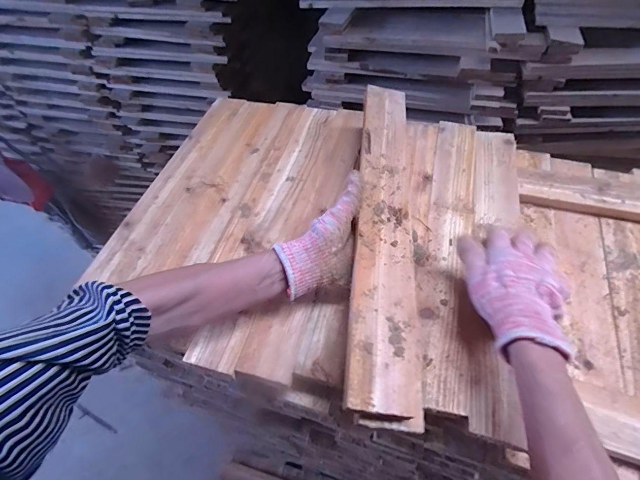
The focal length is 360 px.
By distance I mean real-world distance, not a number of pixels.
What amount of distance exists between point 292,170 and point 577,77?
2.212 ft

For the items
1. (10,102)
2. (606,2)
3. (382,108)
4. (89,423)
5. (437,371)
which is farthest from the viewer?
(89,423)

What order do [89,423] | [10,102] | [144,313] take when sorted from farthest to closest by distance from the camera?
[89,423], [10,102], [144,313]

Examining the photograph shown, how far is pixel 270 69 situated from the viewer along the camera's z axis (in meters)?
1.534

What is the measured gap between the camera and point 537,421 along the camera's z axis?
0.283 meters

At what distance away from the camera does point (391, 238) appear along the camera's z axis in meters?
0.420

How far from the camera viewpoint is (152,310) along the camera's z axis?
0.351 m

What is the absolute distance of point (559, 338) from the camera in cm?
32.0

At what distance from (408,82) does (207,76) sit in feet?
2.467

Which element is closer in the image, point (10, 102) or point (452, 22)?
point (452, 22)

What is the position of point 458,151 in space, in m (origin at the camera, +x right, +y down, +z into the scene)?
(0.226, -0.144, 0.594)

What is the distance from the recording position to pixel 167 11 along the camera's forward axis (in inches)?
46.62

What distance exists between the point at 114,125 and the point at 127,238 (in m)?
1.310

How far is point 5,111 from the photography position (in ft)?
5.430

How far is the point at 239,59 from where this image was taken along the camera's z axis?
1.264 metres

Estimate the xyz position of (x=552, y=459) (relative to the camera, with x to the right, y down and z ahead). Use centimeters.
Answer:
(16.8, 15.9, 26.2)

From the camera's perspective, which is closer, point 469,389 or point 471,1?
point 469,389

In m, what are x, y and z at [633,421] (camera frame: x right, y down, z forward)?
(0.315, 0.183, 0.364)

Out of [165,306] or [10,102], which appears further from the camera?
[10,102]

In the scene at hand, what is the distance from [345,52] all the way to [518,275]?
74.4cm

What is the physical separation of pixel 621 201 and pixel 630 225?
0.038m

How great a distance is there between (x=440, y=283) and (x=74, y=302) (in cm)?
39.6

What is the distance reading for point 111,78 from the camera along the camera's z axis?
53.40 inches
